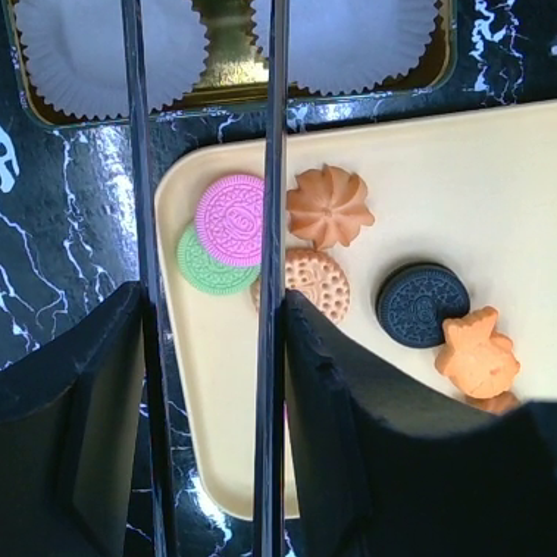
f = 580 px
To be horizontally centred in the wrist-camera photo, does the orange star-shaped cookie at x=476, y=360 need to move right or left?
Left
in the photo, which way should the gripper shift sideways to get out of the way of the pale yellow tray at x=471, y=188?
Left
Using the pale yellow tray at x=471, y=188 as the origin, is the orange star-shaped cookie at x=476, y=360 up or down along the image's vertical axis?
Down
